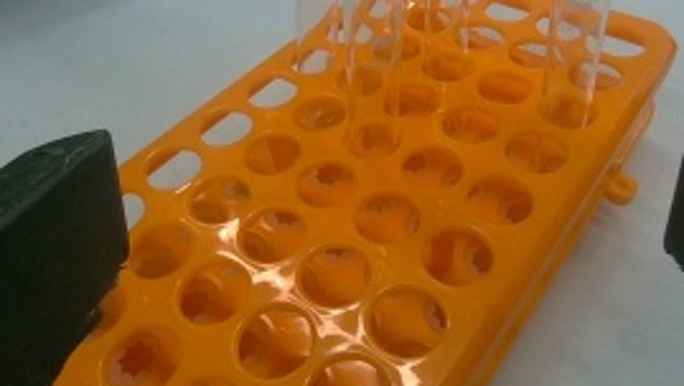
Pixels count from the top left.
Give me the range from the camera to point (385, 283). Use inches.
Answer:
Maybe 5.5 inches.
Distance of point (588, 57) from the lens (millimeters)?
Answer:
It's 150 millimeters away.
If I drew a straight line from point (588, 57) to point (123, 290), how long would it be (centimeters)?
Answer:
Approximately 14.1 centimeters.
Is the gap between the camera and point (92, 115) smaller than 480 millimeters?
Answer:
yes
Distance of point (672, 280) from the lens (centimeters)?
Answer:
Around 18.5 centimeters.
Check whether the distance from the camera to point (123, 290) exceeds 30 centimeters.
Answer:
no
